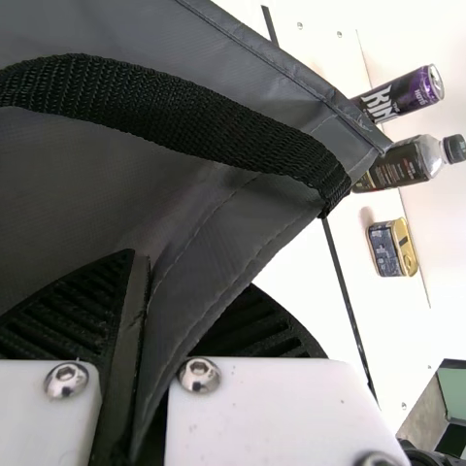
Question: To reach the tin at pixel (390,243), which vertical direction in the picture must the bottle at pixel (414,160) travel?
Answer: down

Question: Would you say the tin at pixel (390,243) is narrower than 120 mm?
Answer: Yes.

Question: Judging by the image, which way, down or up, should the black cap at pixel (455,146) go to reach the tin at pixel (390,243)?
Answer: down

